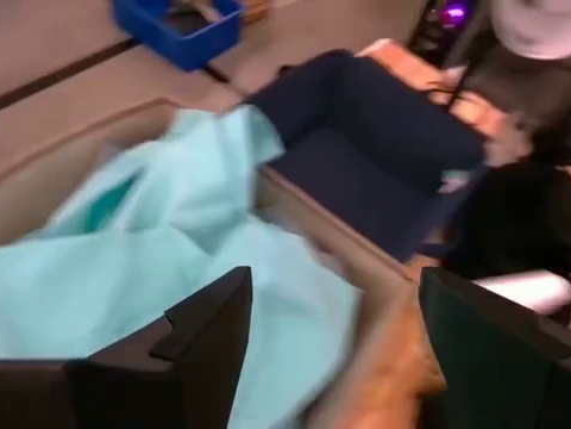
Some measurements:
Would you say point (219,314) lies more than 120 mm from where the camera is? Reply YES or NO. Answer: NO.
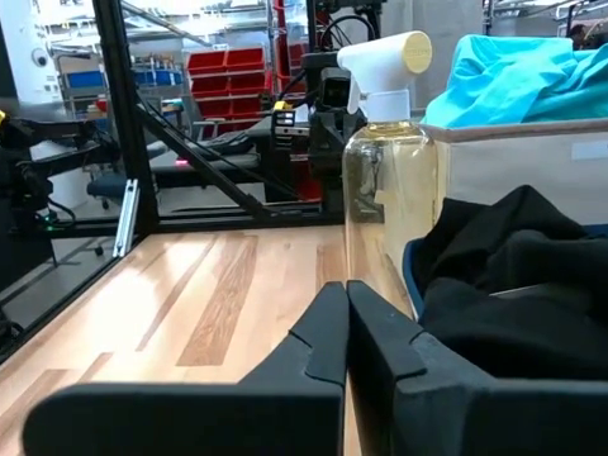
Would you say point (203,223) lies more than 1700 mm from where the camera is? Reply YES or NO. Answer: NO.
